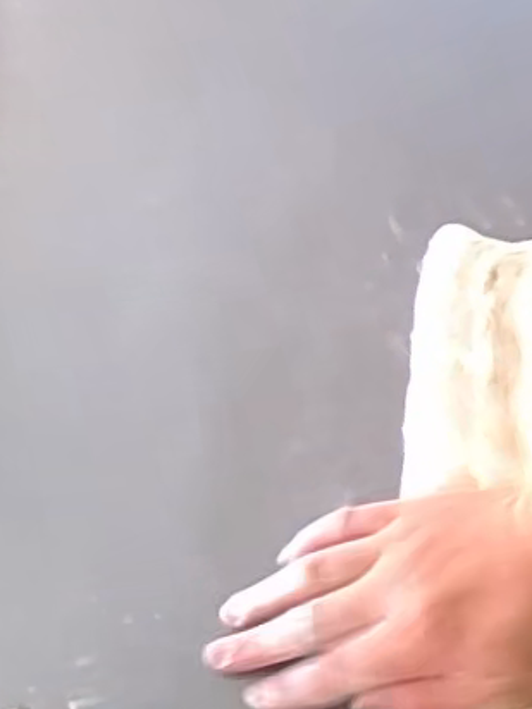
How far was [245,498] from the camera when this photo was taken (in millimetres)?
540

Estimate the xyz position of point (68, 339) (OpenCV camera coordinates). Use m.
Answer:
(-0.119, -0.009, 0.611)

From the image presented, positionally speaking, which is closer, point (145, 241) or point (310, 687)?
point (310, 687)

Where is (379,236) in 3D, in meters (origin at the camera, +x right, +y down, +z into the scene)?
(0.073, -0.076, 0.629)

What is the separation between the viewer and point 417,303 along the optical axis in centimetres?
58.6

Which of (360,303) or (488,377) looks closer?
(488,377)

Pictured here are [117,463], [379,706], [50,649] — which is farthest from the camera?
[117,463]

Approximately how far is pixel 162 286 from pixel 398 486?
8.06 inches

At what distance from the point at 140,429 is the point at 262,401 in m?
0.07

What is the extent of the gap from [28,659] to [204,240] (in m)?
0.28

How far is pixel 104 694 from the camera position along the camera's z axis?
48.8 cm

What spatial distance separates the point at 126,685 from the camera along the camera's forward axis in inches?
19.28

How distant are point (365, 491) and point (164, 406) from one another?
132 mm

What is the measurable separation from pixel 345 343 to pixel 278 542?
13.5 cm

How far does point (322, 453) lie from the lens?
0.55m

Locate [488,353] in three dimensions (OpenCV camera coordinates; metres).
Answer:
(0.126, 0.000, 0.547)

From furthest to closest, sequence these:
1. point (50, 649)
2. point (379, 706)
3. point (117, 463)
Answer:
point (117, 463) > point (50, 649) > point (379, 706)

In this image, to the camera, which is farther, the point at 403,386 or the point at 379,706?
the point at 403,386

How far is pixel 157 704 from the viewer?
19.01 inches

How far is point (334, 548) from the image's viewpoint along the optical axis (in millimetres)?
480

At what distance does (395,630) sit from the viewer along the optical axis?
43.4 cm

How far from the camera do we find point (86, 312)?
62.2 cm

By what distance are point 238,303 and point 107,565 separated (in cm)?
18.0
